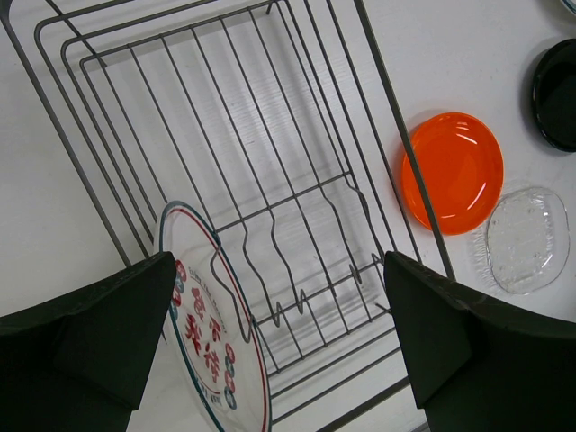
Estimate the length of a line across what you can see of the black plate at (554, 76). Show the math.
Actual size ≈ 13.0 cm
Edge pixels: (553, 47), (553, 146)
Size in the image = 146 - 47 = 99 px
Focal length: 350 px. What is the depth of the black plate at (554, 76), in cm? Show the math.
Distance from the camera = focal length × actual size / size in the image = 350 × 13.0 / 99 = 46.0 cm
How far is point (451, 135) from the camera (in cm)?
44.0
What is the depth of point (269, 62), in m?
0.378
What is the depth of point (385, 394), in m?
0.327
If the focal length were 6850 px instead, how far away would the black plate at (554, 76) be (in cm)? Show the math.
Distance from the camera = focal length × actual size / size in the image = 6850 × 13.0 / 99 = 899.5 cm
